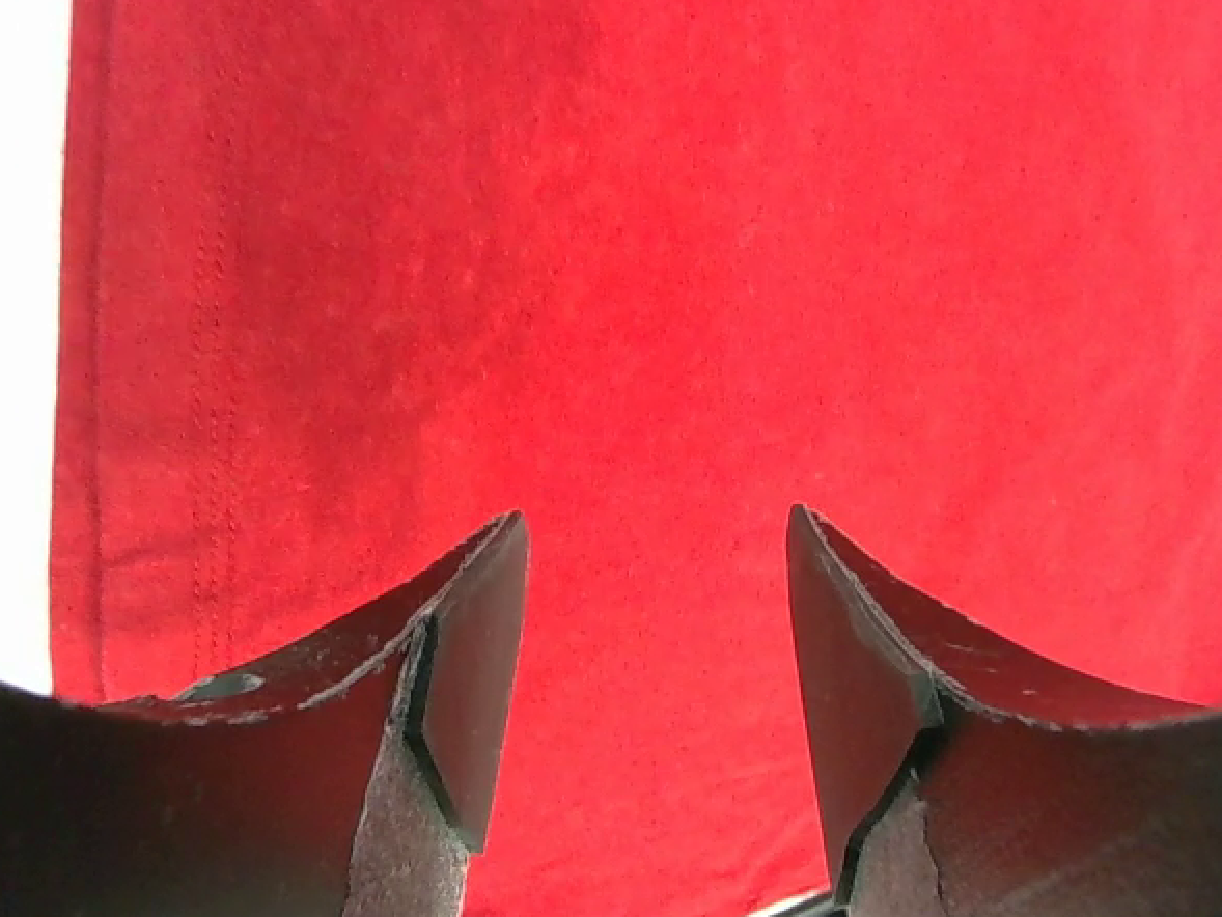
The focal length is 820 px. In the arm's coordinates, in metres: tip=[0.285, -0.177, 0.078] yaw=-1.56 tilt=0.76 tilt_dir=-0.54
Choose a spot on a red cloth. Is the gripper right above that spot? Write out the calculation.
Red cloth: at (646, 243)
Going straight down, the gripper lands at: (536, 447)
Error right in the image ~ 0.030 m
Error up in the image ~ 0.051 m
Image right, in the arm's axes = (cos(yaw), sin(yaw)) = (cos(-1.56), sin(-1.56)) = (0.011, -1.000)
Image up, in the arm's axes = (-sin(yaw), cos(yaw)) = (1.000, 0.011)
Move = error right * image right + error up * image up = 0.030 * (0.011, -1.000) + 0.051 * (1.000, 0.011) = (0.051, -0.029) m
New position = tip + move = (0.285, -0.177) + (0.051, -0.029) = (0.336, -0.206) m
Distance to move = sqrt(0.051**2 + (-0.029)**2) = 0.059 m
Lined up (within 0.02 m)? 0.059 >= 0.02, so no
